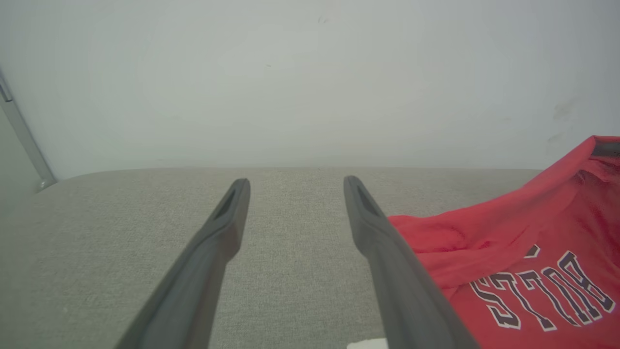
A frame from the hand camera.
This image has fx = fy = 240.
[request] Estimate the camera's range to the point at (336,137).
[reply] ~604 mm.
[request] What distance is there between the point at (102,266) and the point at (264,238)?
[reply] ~167 mm.
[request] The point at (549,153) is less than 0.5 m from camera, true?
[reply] No.
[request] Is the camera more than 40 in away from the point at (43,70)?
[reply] No.
